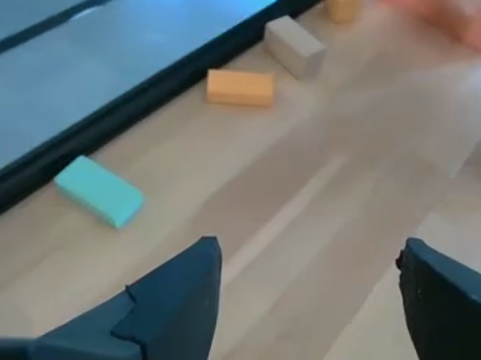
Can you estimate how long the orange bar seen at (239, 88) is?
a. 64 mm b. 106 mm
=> a
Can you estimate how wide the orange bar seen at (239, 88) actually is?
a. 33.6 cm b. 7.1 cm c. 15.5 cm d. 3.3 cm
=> d
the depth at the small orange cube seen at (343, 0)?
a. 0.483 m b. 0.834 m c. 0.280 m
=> a
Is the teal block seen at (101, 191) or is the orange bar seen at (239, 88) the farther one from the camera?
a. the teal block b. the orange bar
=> b
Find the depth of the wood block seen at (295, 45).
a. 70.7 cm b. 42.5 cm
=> b
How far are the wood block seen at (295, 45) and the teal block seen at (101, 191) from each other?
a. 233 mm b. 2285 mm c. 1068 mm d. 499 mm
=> a
